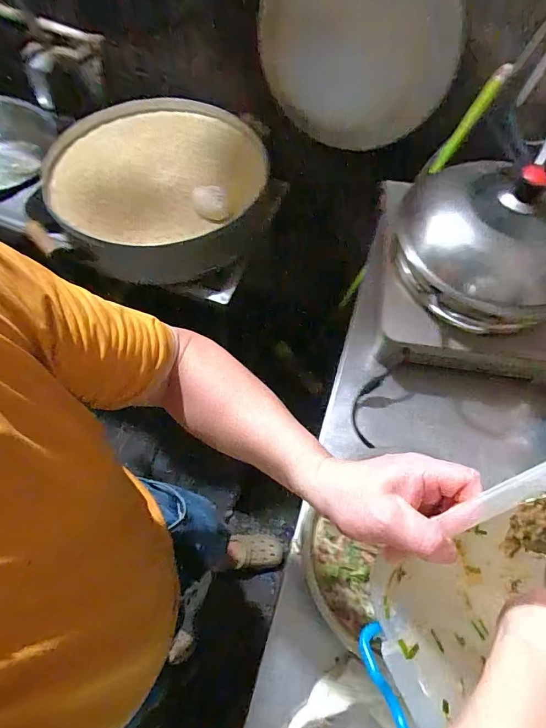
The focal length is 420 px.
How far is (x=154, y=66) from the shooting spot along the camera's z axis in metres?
1.007

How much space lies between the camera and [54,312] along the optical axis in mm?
309

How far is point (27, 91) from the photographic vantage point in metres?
1.049

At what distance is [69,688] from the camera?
0.944 feet

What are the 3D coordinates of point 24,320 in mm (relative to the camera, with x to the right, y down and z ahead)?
(-171, -30, 287)

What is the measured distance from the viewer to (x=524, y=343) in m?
0.715

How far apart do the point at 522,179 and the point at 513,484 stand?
1.824ft

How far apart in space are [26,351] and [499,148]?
3.720 feet

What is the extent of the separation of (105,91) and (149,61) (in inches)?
6.40

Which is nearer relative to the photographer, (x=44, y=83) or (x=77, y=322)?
(x=77, y=322)

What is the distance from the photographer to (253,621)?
4.175ft

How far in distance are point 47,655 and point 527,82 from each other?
3.700ft

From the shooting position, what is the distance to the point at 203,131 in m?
1.049

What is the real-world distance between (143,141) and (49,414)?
0.971 m

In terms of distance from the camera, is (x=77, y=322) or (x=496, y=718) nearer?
(x=496, y=718)

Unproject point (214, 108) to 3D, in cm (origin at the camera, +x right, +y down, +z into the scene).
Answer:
(-14.2, -61.9, 101.3)

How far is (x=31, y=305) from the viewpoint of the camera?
293 mm

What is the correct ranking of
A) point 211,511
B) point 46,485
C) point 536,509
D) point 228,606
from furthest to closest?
point 228,606
point 211,511
point 536,509
point 46,485

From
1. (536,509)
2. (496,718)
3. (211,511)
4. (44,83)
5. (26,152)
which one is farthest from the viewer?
(26,152)

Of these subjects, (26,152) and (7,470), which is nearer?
(7,470)

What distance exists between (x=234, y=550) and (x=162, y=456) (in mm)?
415

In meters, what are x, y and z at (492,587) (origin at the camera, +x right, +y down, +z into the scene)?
(0.212, 0.216, 0.403)

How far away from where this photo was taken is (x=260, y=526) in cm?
139.9
